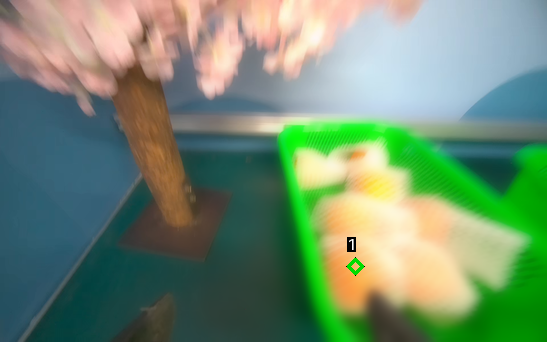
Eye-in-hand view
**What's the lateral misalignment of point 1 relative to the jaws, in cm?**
9.2 cm to the right to line up with point 1.

